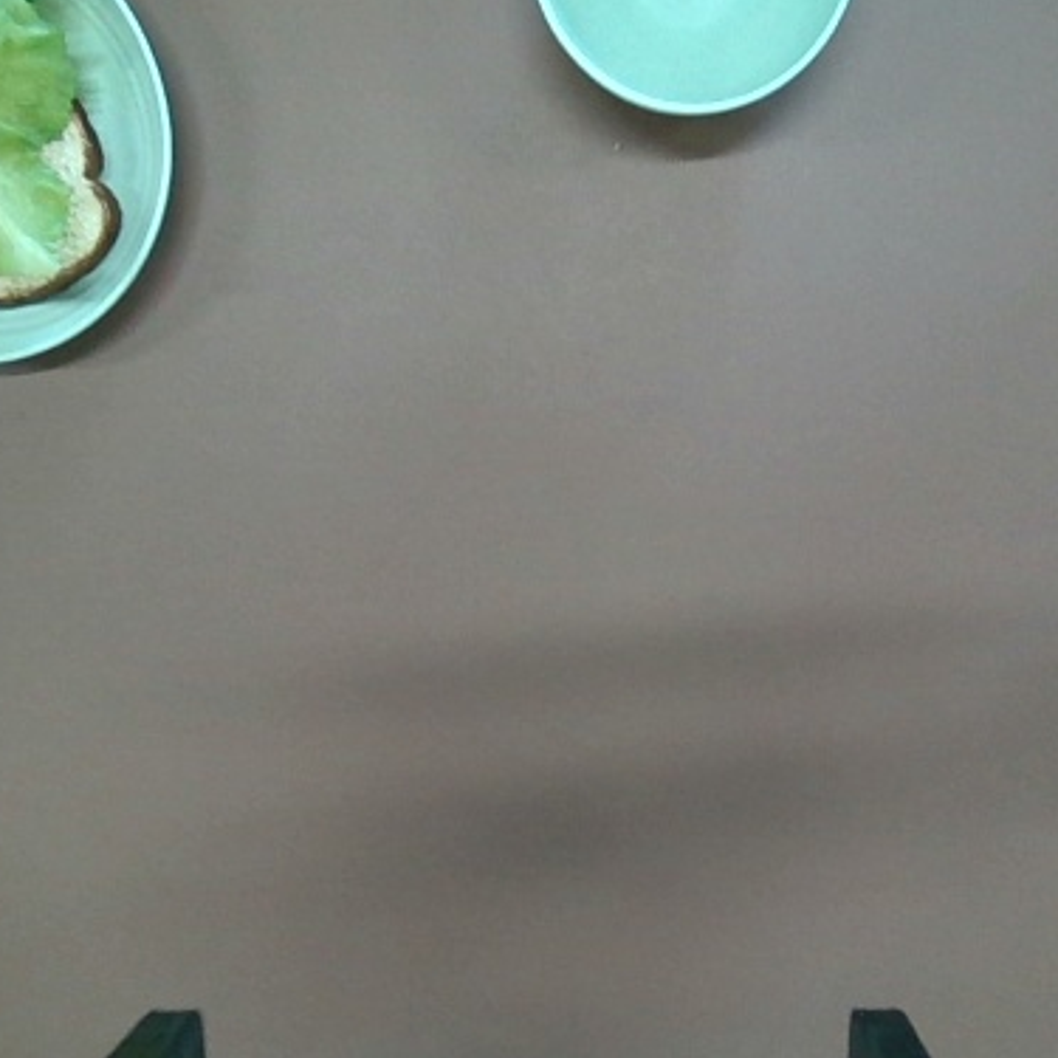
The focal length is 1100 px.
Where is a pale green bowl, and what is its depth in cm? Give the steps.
Location: (692, 23)
Edge pixels: (548, 23), (836, 23)
Size in the image = 836 - 548 = 288 px
Actual size: about 12.0 cm
Distance = focal length * actual size / size in the image = 1100 * 12.0 / 288 = 45.8 cm
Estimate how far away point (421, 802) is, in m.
0.570
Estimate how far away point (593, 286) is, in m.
0.518
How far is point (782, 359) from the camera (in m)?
0.524
